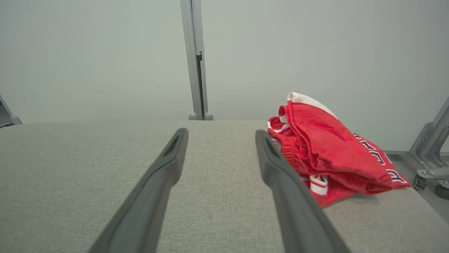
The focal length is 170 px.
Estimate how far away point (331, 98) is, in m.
0.698
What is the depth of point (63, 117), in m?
0.832
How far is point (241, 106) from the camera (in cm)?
74.5
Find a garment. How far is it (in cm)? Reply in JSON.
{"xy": [343, 166], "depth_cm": 22.2}
